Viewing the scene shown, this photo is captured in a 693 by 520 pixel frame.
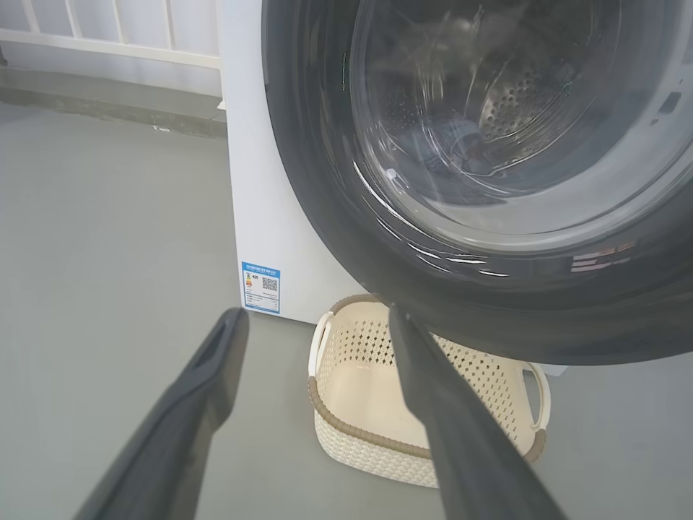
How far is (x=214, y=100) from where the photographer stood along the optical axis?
107.4 centimetres

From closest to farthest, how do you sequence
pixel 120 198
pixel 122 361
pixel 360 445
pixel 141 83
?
pixel 360 445
pixel 122 361
pixel 120 198
pixel 141 83

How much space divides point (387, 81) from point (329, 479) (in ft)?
1.57

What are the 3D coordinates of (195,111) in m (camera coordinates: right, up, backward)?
(-0.450, 0.442, -1.013)

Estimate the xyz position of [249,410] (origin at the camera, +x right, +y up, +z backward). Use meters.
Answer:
(-0.137, -0.214, -0.495)

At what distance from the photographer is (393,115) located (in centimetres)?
39.9

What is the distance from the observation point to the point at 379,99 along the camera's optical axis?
389 millimetres

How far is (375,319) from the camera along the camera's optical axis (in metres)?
0.54

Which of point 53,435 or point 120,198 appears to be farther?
point 120,198

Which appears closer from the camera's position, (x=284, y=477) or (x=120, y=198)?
(x=284, y=477)

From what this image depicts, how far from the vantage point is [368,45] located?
0.36 m

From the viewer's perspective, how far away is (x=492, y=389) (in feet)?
1.73

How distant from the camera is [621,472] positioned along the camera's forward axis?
496 millimetres

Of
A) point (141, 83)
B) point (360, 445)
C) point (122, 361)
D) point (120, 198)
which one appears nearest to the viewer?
point (360, 445)

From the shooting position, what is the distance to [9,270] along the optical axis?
61.9 cm

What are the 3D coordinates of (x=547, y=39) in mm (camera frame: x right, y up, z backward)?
(195, 214, -339)

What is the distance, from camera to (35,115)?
106.3 centimetres

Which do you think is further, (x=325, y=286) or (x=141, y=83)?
(x=141, y=83)

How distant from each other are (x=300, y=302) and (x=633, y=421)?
558mm

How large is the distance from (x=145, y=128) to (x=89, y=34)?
33.6 cm

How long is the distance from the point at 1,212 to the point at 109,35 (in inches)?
25.31

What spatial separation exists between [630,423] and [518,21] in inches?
23.82

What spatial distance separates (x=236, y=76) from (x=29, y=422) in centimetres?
51.1
